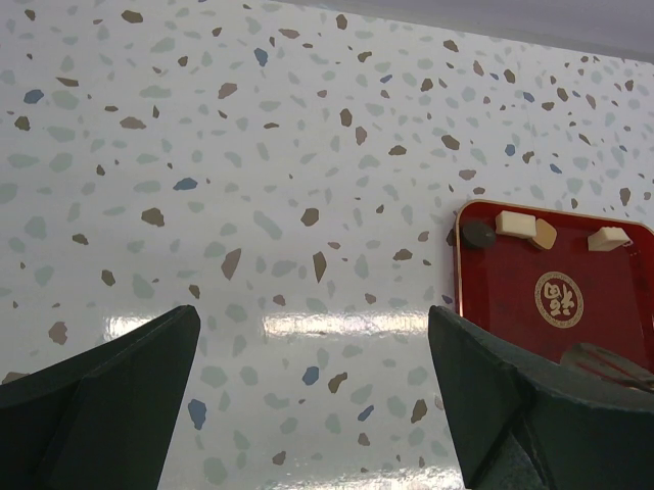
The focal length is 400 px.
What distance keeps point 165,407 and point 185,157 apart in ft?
0.90

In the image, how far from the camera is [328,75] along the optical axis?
0.40 metres

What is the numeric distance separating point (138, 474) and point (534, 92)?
1.697 ft

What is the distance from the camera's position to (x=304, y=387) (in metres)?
0.32

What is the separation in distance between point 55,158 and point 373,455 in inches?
13.79

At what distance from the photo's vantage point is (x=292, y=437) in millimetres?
303

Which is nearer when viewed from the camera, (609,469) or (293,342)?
(609,469)

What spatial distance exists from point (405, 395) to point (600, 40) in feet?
1.72

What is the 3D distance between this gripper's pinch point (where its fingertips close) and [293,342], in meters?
0.18

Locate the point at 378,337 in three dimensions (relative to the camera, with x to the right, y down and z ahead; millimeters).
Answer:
(38, 76, 339)

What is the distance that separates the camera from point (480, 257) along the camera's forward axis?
14.96 inches

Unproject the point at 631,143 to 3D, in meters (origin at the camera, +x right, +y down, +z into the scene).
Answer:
(0.357, -0.126, 0.472)

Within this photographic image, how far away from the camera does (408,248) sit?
368 millimetres

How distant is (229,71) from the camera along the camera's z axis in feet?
1.24

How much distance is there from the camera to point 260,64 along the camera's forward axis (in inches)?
15.31

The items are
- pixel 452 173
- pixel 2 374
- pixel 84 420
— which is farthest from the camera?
pixel 452 173

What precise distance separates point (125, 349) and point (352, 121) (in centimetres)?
33.9

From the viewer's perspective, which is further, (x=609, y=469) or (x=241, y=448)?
(x=241, y=448)

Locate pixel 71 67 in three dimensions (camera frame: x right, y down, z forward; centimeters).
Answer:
(-23.0, -15.8, 34.5)

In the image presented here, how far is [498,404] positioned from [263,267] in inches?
10.38

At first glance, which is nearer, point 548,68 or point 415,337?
point 415,337

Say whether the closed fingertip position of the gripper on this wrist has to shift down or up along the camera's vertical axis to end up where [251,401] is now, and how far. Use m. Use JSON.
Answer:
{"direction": "down", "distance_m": 0.093}

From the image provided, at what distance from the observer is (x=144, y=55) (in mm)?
364

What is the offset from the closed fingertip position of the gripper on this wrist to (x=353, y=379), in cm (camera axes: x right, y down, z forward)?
(2.4, 8.3, 17.7)

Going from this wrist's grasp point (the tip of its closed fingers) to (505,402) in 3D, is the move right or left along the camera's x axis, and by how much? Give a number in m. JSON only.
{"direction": "right", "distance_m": 0.045}

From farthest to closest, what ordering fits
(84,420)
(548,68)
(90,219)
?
(548,68), (90,219), (84,420)

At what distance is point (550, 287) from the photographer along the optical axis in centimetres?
38.8
